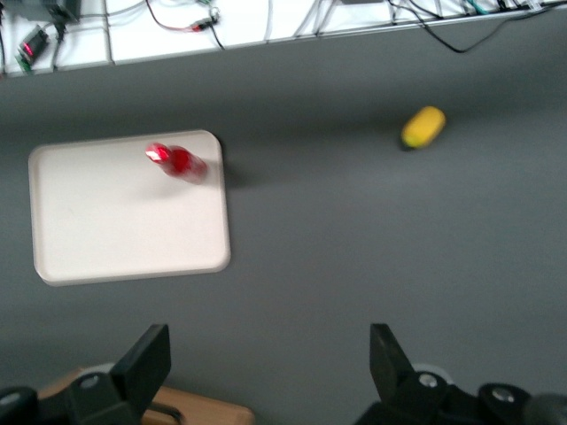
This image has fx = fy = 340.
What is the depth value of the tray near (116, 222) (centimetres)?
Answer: 66.7 cm
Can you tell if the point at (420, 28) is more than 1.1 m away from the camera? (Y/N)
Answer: N
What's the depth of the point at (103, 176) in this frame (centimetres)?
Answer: 67.2 cm
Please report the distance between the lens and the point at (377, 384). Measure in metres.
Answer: 0.124 m
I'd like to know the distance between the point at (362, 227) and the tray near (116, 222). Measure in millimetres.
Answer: 477 mm
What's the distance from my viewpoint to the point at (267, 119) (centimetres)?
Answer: 66.0 cm
